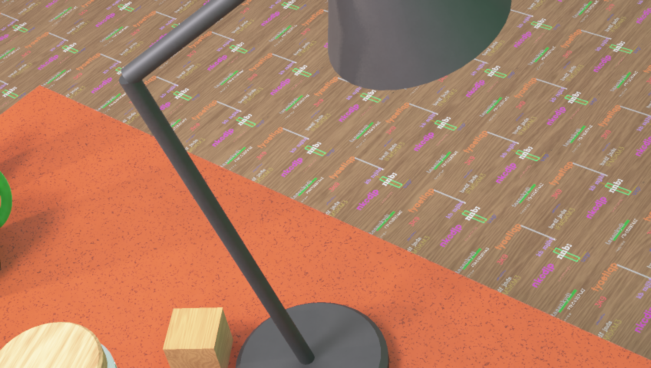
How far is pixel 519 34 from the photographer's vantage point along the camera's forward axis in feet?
7.91

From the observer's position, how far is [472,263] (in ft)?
6.39

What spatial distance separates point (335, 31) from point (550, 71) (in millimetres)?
1747

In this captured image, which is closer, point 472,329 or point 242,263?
point 242,263

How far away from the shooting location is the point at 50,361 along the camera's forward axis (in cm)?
70.4

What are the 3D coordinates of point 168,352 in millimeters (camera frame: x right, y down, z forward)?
(-118, 126, 825)

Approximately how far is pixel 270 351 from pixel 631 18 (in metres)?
1.78

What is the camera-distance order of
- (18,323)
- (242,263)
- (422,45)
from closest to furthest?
(422,45), (242,263), (18,323)

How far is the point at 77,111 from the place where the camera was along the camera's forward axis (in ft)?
3.68

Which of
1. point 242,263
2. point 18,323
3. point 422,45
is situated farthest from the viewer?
point 18,323

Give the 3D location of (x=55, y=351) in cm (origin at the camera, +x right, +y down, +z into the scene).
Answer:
(-17.4, 10.8, 70.9)

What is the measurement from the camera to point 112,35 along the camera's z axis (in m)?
2.65

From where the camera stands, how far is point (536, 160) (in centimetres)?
211.3

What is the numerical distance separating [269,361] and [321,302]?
0.07 meters

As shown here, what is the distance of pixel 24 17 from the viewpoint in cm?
277.6

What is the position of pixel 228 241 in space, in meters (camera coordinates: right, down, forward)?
(-0.064, 0.037, 0.720)

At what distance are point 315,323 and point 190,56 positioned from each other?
5.802ft

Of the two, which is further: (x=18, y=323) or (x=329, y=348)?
(x=18, y=323)

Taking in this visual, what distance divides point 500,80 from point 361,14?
1.75 m

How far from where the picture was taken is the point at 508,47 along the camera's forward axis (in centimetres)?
238.2

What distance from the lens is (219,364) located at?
2.721 feet

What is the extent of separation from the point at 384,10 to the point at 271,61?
1.90 meters

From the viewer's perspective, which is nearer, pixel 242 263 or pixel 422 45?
pixel 422 45
